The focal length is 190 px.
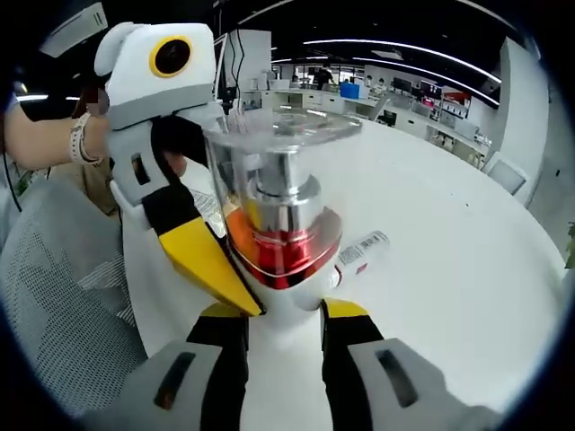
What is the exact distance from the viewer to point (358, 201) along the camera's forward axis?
0.965ft

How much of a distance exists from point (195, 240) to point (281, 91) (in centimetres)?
359.8

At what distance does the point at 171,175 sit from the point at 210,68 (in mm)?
82

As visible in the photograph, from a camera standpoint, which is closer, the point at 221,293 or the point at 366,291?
the point at 221,293

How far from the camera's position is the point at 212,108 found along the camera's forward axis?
11.4cm

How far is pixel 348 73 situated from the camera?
14.136 ft

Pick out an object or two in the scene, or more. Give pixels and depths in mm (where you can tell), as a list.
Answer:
- mesh chair (63, 297)
- small white labelled tube (359, 249): 183 mm

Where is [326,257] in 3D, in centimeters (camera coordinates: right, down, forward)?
(1.5, 1.5, 6.7)

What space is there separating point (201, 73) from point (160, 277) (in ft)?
0.701

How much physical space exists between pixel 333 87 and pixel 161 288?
449.5 cm

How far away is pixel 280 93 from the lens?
3.081m

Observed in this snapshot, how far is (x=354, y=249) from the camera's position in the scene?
0.183 meters

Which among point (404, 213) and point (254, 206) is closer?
point (254, 206)

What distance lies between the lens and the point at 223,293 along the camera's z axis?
0.204ft

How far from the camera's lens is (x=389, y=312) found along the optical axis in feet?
0.496

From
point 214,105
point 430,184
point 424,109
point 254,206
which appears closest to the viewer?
point 254,206

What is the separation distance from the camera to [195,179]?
14.24 inches

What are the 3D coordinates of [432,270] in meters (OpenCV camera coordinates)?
(0.189, 0.072, 0.182)
